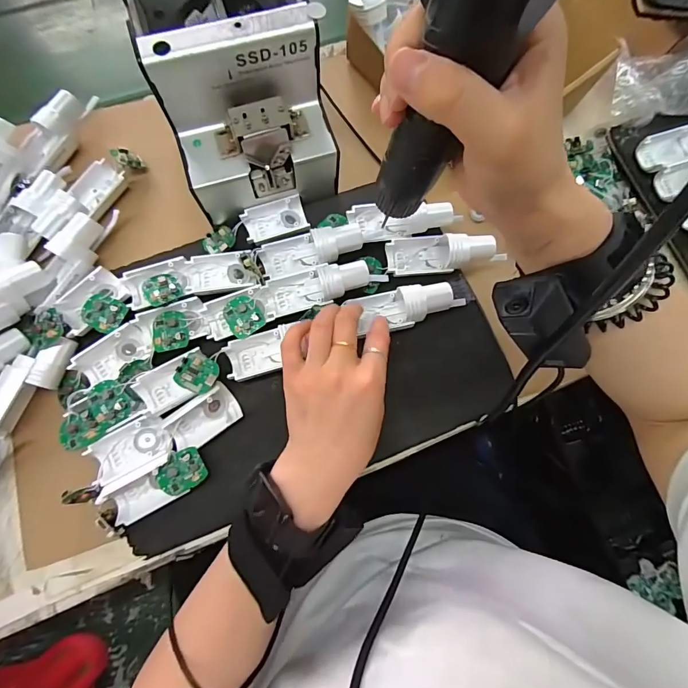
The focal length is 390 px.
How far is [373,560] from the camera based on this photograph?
0.393 metres

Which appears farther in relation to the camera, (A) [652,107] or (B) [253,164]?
(A) [652,107]

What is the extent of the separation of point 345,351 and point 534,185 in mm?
151

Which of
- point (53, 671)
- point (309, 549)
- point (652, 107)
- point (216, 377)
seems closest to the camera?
point (309, 549)

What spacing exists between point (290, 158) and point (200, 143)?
0.075m

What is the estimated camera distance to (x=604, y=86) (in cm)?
38.4

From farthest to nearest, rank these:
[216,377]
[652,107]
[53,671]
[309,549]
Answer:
1. [53,671]
2. [652,107]
3. [216,377]
4. [309,549]

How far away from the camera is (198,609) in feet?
0.922

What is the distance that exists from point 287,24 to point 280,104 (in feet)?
0.170

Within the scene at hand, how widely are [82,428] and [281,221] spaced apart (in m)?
0.237

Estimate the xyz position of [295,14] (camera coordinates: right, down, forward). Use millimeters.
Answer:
(-35, -234, 254)

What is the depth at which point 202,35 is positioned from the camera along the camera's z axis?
0.811 ft

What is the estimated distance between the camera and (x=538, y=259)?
21.4 cm

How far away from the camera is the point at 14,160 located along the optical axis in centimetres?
33.8

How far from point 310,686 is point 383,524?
19.6cm

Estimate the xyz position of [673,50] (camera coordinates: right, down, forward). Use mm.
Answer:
(326, -294, 365)

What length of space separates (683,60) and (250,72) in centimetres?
42.5

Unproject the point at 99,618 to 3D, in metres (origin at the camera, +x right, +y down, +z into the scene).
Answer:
(-0.571, 0.625, 0.968)

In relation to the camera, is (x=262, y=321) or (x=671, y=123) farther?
(x=671, y=123)

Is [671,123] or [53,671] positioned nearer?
[671,123]

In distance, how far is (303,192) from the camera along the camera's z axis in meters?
0.363

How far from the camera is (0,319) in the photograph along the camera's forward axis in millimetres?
307

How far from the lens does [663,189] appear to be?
37.8 cm
